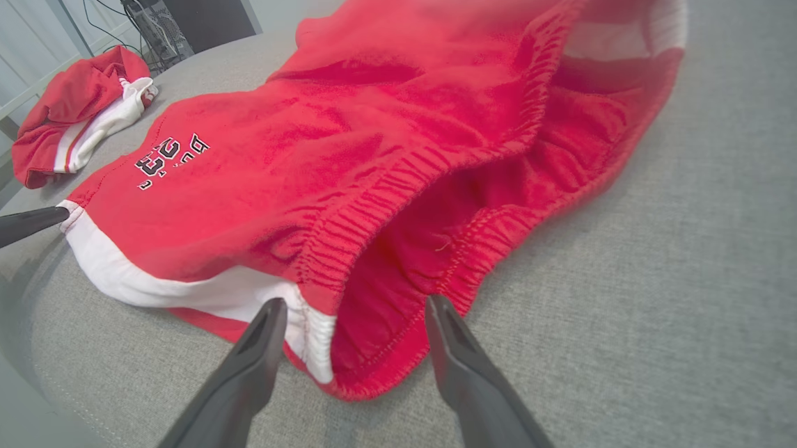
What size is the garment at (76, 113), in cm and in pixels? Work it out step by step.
Physical span ≈ 17.6 cm
Opposite edges: (14, 169), (140, 58)
Span in pixels = √((140 − 14)² + (169 − 58)²) = 168 px
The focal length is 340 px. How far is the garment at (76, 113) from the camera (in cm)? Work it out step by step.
Depth = focal length × physical span / span in pixels = 340 × 17.6 / 168 = 35.6 cm
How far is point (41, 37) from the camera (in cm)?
169.7
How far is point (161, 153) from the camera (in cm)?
24.3
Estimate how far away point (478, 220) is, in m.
0.12
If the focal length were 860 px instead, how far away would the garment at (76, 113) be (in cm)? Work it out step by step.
Depth = focal length × physical span / span in pixels = 860 × 17.6 / 168 = 90.1 cm
